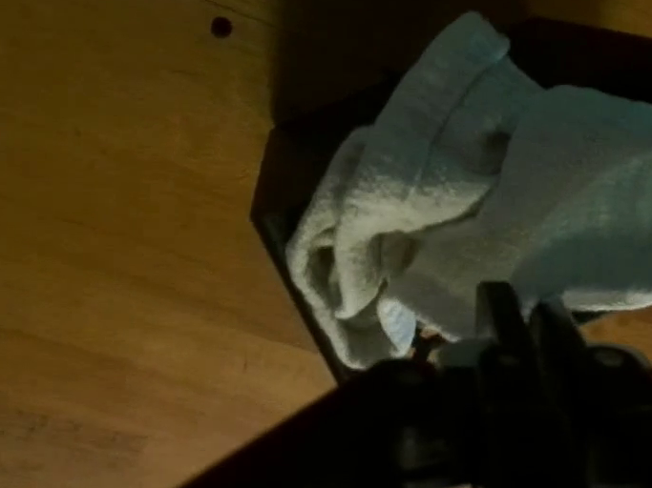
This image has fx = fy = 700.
The camera is separated from the surface at (86, 480) by 0.409 meters.
The camera is separated from the surface at (137, 213) by 0.352 meters.
The camera is separated from the surface at (552, 27) by 0.292 meters.
The camera is separated from the surface at (36, 106) by 0.332 meters.
